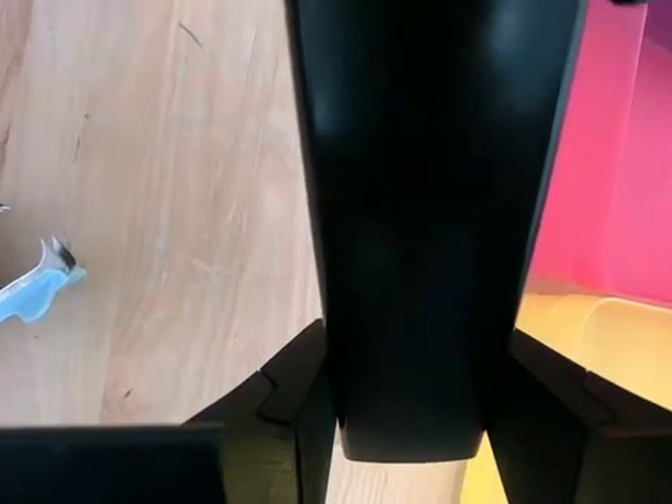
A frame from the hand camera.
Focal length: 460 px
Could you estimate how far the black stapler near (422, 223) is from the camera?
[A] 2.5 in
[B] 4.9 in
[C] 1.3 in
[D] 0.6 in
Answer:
[A] 2.5 in
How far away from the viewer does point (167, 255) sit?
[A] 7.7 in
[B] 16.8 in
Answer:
[A] 7.7 in
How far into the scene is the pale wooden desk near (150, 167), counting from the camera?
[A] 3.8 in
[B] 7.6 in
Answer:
[B] 7.6 in
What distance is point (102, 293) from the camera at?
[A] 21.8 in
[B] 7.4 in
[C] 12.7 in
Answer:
[B] 7.4 in
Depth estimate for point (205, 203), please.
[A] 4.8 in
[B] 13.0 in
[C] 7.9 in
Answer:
[C] 7.9 in
